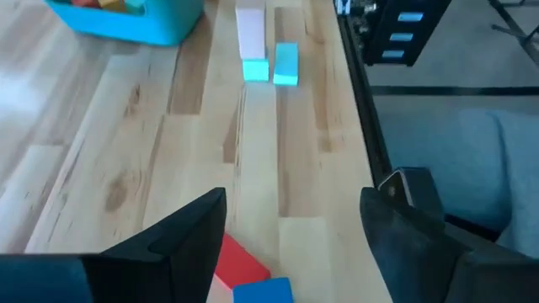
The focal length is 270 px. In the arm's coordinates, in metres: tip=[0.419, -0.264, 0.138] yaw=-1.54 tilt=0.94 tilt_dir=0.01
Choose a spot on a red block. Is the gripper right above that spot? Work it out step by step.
Red block: at (240, 270)
Where the gripper would land: (280, 272)
Offset right in the picture ≈ -0.032 m
Offset up in the picture ≈ -0.002 m
Picture right, in the arm's axes = (cos(yaw), sin(yaw)) = (cos(-1.54), sin(-1.54)) = (0.031, -1.000)
Picture up, in the arm's axes = (-sin(yaw), cos(yaw)) = (1.000, 0.031)
Move = offset right · picture right + offset up · picture up = -0.032 · (0.031, -1.000) + (-0.002) · (1.000, 0.031) = (-0.003, 0.032) m
Goal = tip + move = (0.419, -0.264) + (-0.003, 0.032) = (0.416, -0.232) m
Distance to move = √((-0.003)² + 0.032²) = 0.032 m
Lined up (within 0.02 m)? 0.032 ≥ 0.02, so no
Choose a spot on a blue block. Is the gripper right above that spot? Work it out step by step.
Blue block: at (270, 290)
Where the gripper would land: (280, 272)
Offset right in the picture ≈ -0.009 m
Offset up in the picture ≈ -0.026 m
Picture right, in the arm's axes = (cos(yaw), sin(yaw)) = (cos(-1.54), sin(-1.54)) = (0.031, -1.000)
Picture up, in the arm's axes = (-sin(yaw), cos(yaw)) = (1.000, 0.031)
Move = offset right · picture right + offset up · picture up = -0.009 · (0.031, -1.000) + (-0.026) · (1.000, 0.031) = (-0.026, 0.008) m
Goal = tip + move = (0.419, -0.264) + (-0.026, 0.008) = (0.393, -0.256) m
Distance to move = √((-0.026)² + 0.008²) = 0.027 m
Lined up (within 0.02 m)? 0.027 ≥ 0.02, so no
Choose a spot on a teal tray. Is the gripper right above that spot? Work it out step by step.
Teal tray: at (160, 28)
Where the gripper would land: (280, 272)
Offset right in the picture ≈ -0.146 m
Offset up in the picture ≈ 0.273 m
Picture right, in the arm's axes = (cos(yaw), sin(yaw)) = (cos(-1.54), sin(-1.54)) = (0.031, -1.000)
Picture up, in the arm's axes = (-sin(yaw), cos(yaw)) = (1.000, 0.031)
Move = offset right · picture right + offset up · picture up = -0.146 · (0.031, -1.000) + 0.273 · (1.000, 0.031) = (0.268, 0.154) m
Goal = tip + move = (0.419, -0.264) + (0.268, 0.154) = (0.687, -0.110) m
Distance to move = √(0.268² + 0.154²) = 0.309 m
Lined up (within 0.02 m)? 0.309 ≥ 0.02, so no
